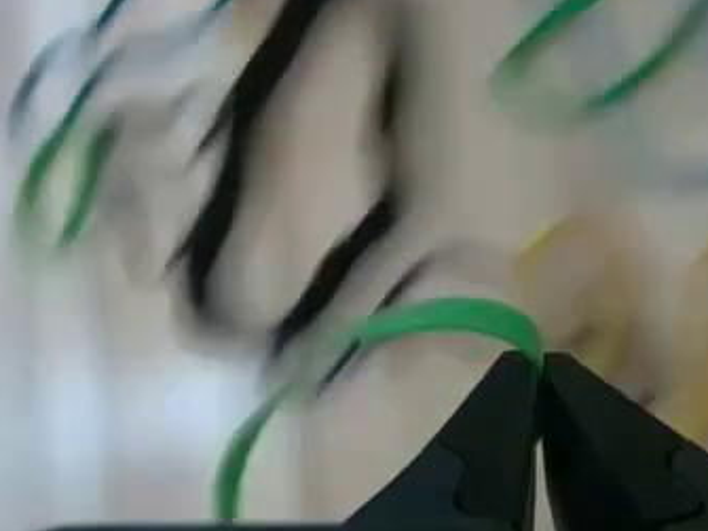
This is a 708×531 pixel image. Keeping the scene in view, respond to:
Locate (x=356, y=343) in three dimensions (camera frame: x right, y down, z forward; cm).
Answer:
(0.2, 2.6, 23.5)

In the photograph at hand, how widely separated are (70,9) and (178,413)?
0.198 meters

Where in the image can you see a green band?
[408, 324]

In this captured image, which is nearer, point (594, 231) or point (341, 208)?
point (594, 231)

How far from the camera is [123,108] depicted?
1.035 feet

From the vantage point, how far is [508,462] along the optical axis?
0.067m

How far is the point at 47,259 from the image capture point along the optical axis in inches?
13.19

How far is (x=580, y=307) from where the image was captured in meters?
0.191

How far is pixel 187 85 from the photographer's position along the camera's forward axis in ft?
0.964

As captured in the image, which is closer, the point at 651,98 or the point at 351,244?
the point at 651,98

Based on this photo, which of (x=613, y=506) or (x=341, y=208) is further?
(x=341, y=208)

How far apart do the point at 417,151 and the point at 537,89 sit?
0.148ft

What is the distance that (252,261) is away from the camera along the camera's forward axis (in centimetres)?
26.5

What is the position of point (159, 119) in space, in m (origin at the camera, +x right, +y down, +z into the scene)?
(-0.079, -0.061, 0.302)

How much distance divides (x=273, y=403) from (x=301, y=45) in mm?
132

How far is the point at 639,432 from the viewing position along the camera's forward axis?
0.072m

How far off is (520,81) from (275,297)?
4.57 inches

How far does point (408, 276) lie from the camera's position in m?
0.226
